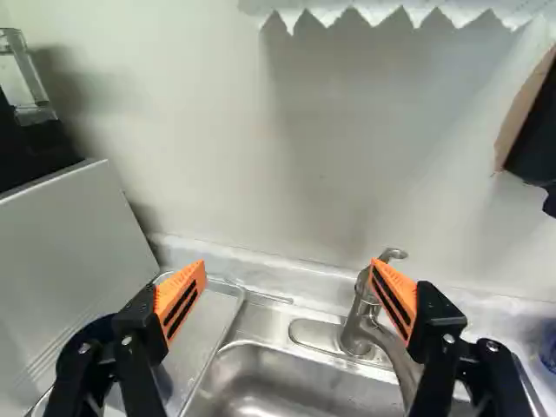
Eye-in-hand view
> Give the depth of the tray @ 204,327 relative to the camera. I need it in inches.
17.3 inches
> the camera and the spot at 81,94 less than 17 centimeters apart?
no
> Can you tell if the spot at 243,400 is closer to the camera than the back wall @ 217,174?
no
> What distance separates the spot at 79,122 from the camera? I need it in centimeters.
42.5 centimeters
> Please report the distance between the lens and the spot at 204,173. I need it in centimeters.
41.7 centimeters
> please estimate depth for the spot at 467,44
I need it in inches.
8.9 inches
